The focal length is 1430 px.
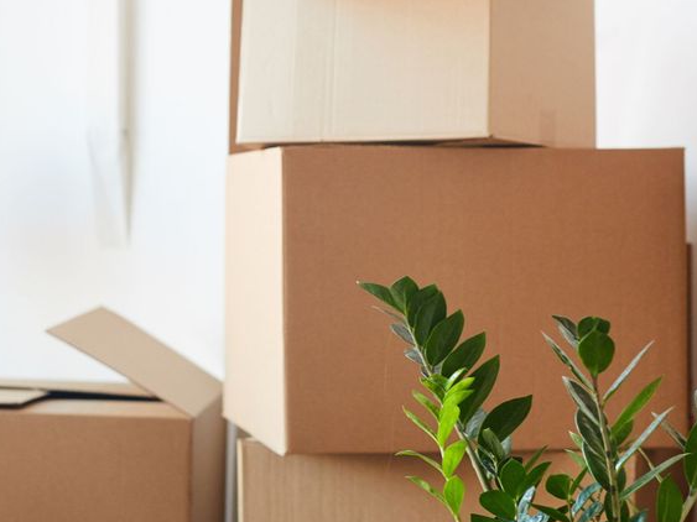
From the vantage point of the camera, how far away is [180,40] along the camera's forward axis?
97.9 inches

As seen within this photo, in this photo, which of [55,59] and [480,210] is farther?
[55,59]

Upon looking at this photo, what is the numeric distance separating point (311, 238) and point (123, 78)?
1.15m

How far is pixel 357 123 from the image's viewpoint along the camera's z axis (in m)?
1.50

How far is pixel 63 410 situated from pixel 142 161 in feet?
2.10

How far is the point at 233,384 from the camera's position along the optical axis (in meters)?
1.74

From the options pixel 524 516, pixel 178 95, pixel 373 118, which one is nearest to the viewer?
pixel 524 516

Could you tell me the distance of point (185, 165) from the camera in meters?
2.48

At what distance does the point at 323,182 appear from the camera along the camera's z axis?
150 centimetres

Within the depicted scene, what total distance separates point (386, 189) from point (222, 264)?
0.97 m

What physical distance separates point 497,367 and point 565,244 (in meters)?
0.57

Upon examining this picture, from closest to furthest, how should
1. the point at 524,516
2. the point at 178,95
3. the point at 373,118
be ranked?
the point at 524,516 → the point at 373,118 → the point at 178,95

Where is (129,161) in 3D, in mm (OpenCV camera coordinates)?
(-395, -181, 2565)

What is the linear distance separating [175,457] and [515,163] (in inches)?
28.5

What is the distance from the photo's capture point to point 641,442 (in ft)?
3.16

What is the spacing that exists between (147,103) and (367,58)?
1.11m

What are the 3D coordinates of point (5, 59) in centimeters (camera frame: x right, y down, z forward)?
(-67, -39, 274)

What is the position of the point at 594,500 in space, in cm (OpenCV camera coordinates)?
(17, 16, 100)

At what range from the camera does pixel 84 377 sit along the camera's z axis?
8.63ft

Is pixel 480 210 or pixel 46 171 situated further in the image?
pixel 46 171

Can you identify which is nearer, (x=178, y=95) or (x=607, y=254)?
(x=607, y=254)

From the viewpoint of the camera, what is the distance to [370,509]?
159 cm

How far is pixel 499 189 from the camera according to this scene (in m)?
1.53
